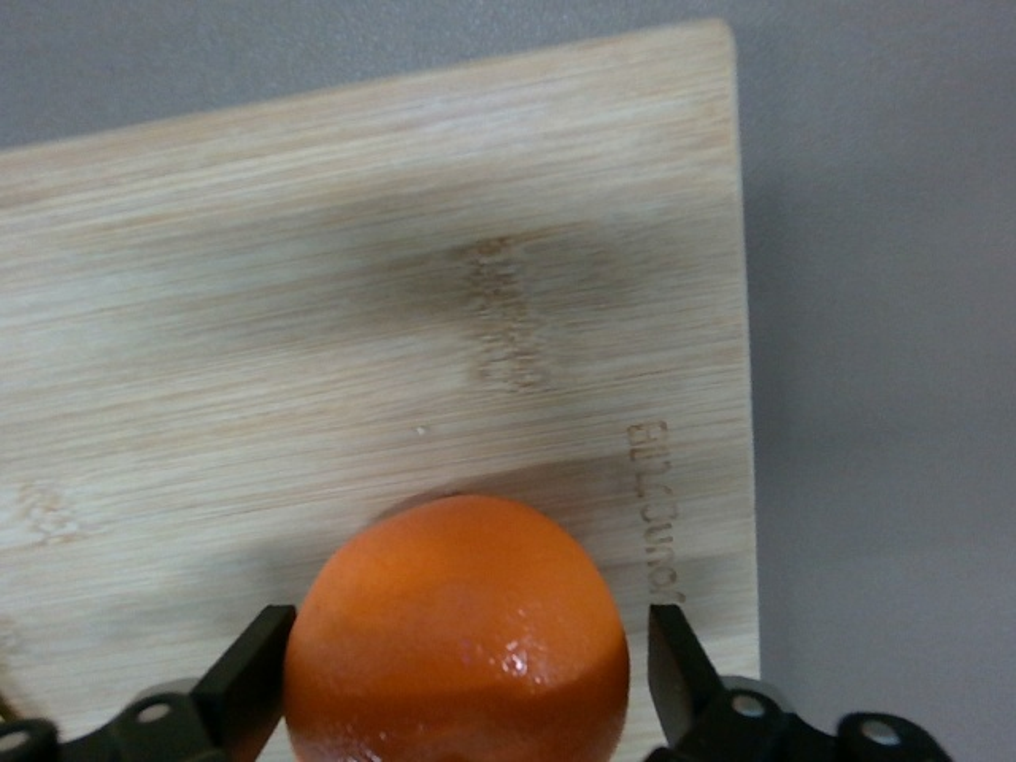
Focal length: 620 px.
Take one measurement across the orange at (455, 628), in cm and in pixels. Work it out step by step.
Physical span ~ 7.0 cm
Edges: (292, 628), (621, 628)
Span in pixels = 621 - 292 = 329 px
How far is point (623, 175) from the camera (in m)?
0.130
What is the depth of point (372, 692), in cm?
11.5
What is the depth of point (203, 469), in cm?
15.1
